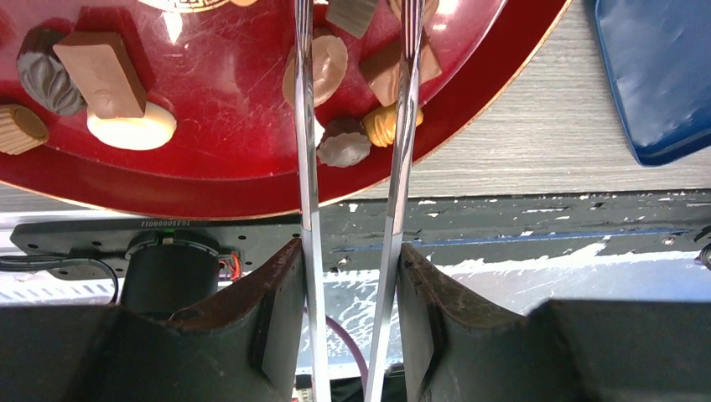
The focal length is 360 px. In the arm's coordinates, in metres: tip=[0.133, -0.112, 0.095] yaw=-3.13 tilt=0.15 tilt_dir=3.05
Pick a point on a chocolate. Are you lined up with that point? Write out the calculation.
Chocolate: at (45, 81)
Where the gripper would land: (332, 142)
Offset right in the image ≈ -0.116 m
Offset up in the image ≈ 0.045 m
Image right, in the arm's axes = (cos(yaw), sin(yaw)) = (cos(-3.13), sin(-3.13)) = (-1.000, -0.012)
Image up, in the arm's axes = (-sin(yaw), cos(yaw)) = (0.012, -1.000)
Move = offset right · image right + offset up · image up = -0.116 · (-1.000, -0.012) + 0.045 · (0.012, -1.000) = (0.117, -0.044) m
Goal = tip + move = (0.133, -0.112) + (0.117, -0.044) = (0.250, -0.156) m
Distance to move = √(0.117² + (-0.044)²) = 0.125 m
Lined up (within 0.02 m)? 0.125 ≥ 0.02, so no
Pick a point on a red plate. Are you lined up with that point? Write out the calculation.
Red plate: at (208, 56)
Where the gripper would land: (332, 142)
Offset right in the image ≈ -0.054 m
Offset up in the image ≈ 0.043 m
Image right, in the arm's axes = (cos(yaw), sin(yaw)) = (cos(-3.13), sin(-3.13)) = (-1.000, -0.012)
Image up, in the arm's axes = (-sin(yaw), cos(yaw)) = (0.012, -1.000)
Move = offset right · image right + offset up · image up = -0.054 · (-1.000, -0.012) + 0.043 · (0.012, -1.000) = (0.055, -0.042) m
Goal = tip + move = (0.133, -0.112) + (0.055, -0.042) = (0.188, -0.154) m
Distance to move = √(0.055² + (-0.042)²) = 0.069 m
Lined up (within 0.02 m)? 0.069 ≥ 0.02, so no
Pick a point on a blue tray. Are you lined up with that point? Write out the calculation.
Blue tray: at (652, 31)
Where the gripper would land: (332, 142)
Offset right in the image ≈ 0.165 m
Offset up in the image ≈ 0.041 m
Image right, in the arm's axes = (cos(yaw), sin(yaw)) = (cos(-3.13), sin(-3.13)) = (-1.000, -0.012)
Image up, in the arm's axes = (-sin(yaw), cos(yaw)) = (0.012, -1.000)
Move = offset right · image right + offset up · image up = 0.165 · (-1.000, -0.012) + 0.041 · (0.012, -1.000) = (-0.165, -0.043) m
Goal = tip + move = (0.133, -0.112) + (-0.165, -0.043) = (-0.032, -0.155) m
Distance to move = √((-0.165)² + (-0.043)²) = 0.171 m
Lined up (within 0.02 m)? 0.171 ≥ 0.02, so no
